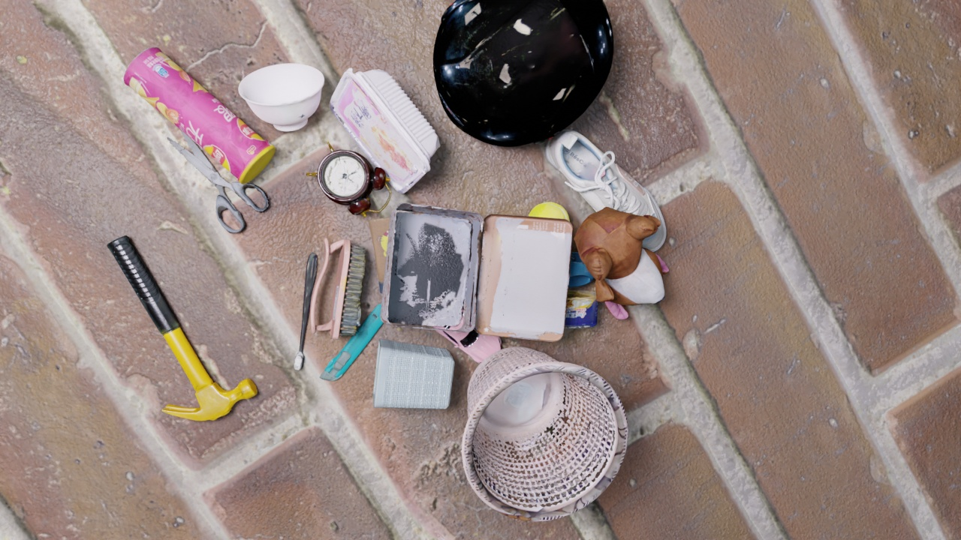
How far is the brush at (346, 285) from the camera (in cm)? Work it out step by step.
Opposite edges: (342, 240), (333, 338)
Physical size across the view ≈ 14.7 cm
Size in the image = √((342 − 333)² + (338 − 240)²) = 98 px
Focal length ≈ 690 px
Distance from the camera = focal length × physical size ÷ size in the image = 690 × 14.7 ÷ 98 = 103.5 cm
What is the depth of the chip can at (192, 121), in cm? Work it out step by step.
Opposite edges: (132, 59), (262, 170)
Physical size across the view ≈ 24.1 cm
Size in the image = √((262 − 132)² + (170 − 59)²) = 171 px
Distance from the camera = focal length × physical size ÷ size in the image = 690 × 24.1 ÷ 171 = 97.2 cm
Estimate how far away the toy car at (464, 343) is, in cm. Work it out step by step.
Opposite edges: (435, 330), (499, 350)
Physical size across the view ≈ 10.2 cm
Size in the image = √((499 − 435)² + (350 − 330)²) = 67 px
Distance from the camera = focal length × physical size ÷ size in the image = 690 × 10.2 ÷ 67 = 105.0 cm
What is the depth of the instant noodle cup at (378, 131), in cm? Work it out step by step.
Opposite edges: (345, 72), (425, 174)
Physical size across the view ≈ 18.6 cm
Size in the image = √((425 − 345)² + (174 − 72)²) = 130 px
Distance from the camera = focal length × physical size ÷ size in the image = 690 × 18.6 ÷ 130 = 98.7 cm
